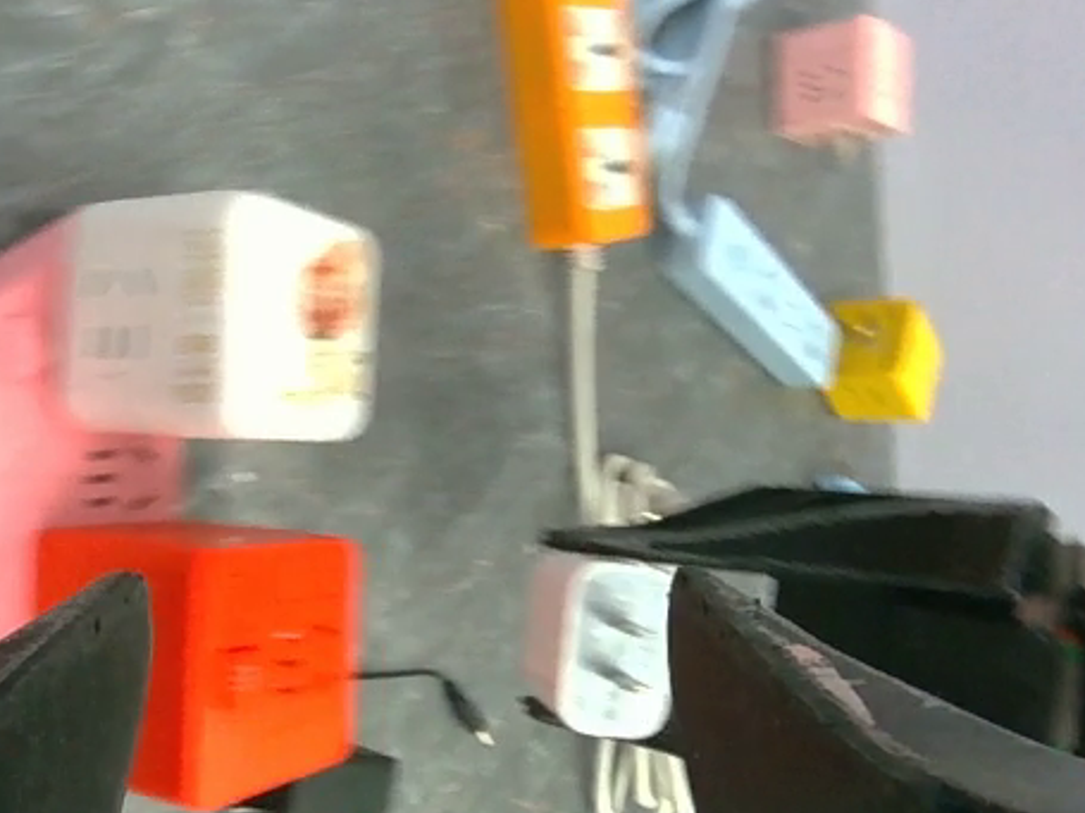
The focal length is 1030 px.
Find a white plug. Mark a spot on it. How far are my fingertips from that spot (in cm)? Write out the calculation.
Where the fingertips would meet: at (403, 585), depth ~ 14.9 cm
White plug: at (592, 597), depth ~ 25.0 cm
Forward = object depth - fingertip depth = 25.0 - 14.9 = 10.1 cm
Right of the fingertips ~ 4.4 cm
Down from the fingertips ~ 1.6 cm
Total distance = sqrt(forward**2 + right**2 + down**2) = sqrt(10.1**2 + 4.4**2 + 1.6**2) = 11.1 cm
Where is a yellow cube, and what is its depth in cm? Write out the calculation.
Location: (888, 358)
Edge pixels: (883, 299), (883, 420)
Size in the image = 420 - 299 = 121 px
Real size ~ 7.9 cm
Depth = focal length * real size / size in the image = 1030 * 7.9 / 121 = 67.2 cm
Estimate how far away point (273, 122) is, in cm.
35.2
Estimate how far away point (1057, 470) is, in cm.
76.9
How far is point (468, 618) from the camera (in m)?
0.438
